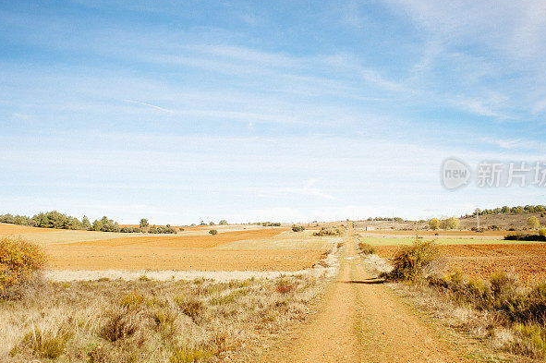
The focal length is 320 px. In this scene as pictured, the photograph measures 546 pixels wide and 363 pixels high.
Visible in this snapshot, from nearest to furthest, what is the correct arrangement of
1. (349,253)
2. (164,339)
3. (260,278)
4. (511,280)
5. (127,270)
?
(164,339)
(511,280)
(260,278)
(127,270)
(349,253)

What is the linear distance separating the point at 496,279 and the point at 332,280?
12634mm

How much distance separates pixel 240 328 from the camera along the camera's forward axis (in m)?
11.6

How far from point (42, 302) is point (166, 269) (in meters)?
26.1

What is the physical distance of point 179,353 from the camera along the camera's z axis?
8692mm

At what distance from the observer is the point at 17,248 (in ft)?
57.4

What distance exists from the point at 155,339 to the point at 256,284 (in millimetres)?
14135

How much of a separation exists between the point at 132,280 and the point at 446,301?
25.9m

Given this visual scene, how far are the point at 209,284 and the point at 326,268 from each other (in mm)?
16106

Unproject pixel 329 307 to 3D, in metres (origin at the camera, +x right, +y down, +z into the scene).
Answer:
(2.79, 6.23, 15.73)

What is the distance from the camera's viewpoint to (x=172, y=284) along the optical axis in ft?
83.0

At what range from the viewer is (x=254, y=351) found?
936 centimetres

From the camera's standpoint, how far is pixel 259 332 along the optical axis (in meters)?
11.5

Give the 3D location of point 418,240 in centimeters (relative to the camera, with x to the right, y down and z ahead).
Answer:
(1114, 461, 2430)

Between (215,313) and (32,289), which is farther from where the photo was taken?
(32,289)

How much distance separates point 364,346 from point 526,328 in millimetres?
5045

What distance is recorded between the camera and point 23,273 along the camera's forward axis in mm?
17545

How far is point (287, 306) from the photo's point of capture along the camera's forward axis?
1522 cm

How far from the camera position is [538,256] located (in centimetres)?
4598

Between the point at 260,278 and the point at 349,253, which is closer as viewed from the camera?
the point at 260,278

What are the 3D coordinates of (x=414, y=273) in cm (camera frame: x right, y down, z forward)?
(1032, 681, 2315)

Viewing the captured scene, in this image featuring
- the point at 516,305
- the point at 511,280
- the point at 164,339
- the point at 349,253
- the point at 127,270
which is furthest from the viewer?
the point at 349,253

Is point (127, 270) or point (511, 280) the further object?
point (127, 270)
